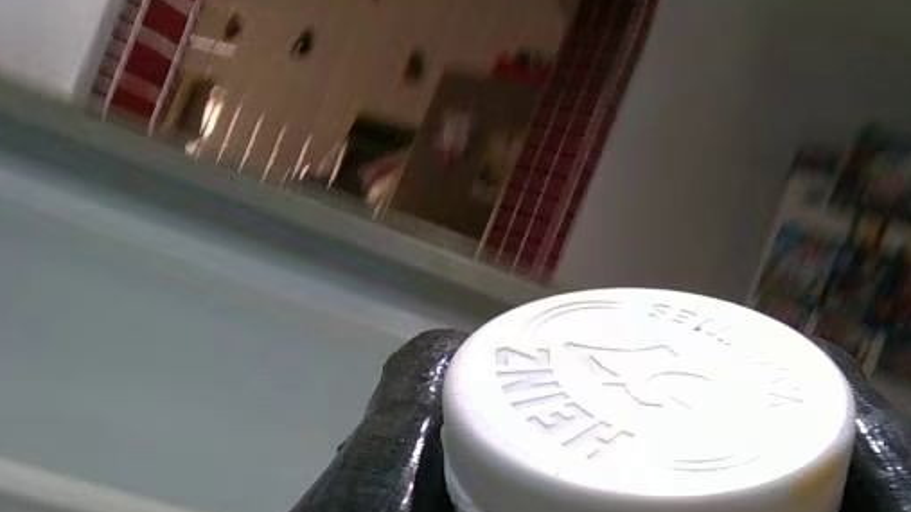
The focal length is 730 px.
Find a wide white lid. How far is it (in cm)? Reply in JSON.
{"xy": [649, 441], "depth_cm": 5.9}
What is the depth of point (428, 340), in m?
0.08
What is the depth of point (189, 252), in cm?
29.0
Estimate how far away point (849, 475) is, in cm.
6.4
